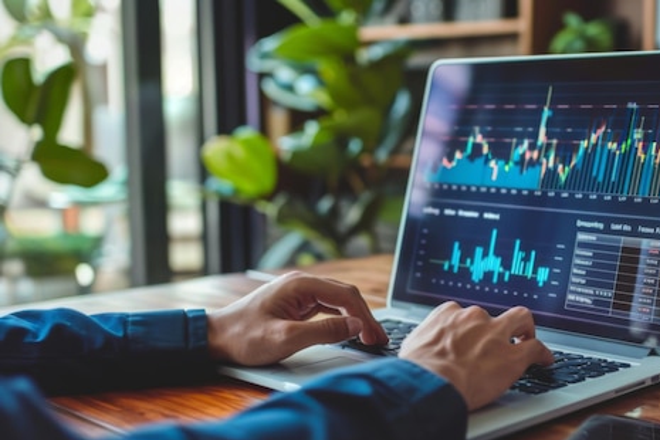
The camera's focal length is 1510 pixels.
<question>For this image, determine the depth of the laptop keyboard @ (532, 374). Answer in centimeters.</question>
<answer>113.8</answer>
